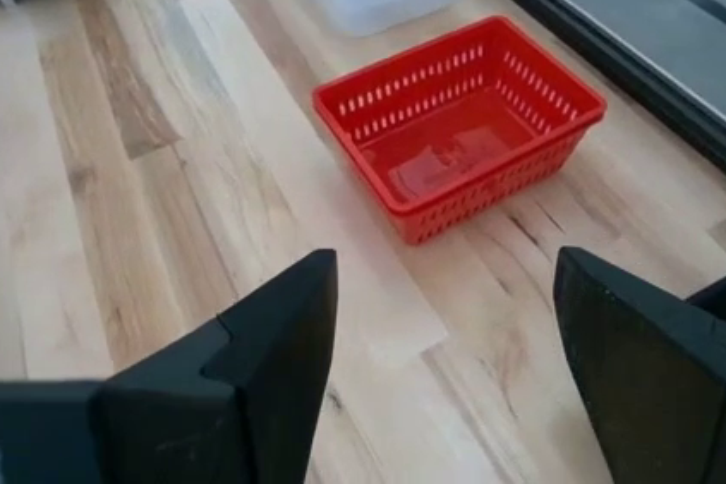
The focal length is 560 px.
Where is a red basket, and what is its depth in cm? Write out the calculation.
Pixel: (459, 121)
Edge pixels: (427, 43), (506, 195)
Size in the image = sqrt((506 - 427)^2 + (195 - 43)^2) = 171 px
True size ≈ 11.9 cm
Depth = focal length * true size / size in the image = 560 * 11.9 / 171 = 39.0 cm
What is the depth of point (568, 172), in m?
0.391
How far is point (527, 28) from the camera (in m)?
0.494
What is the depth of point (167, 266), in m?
0.357
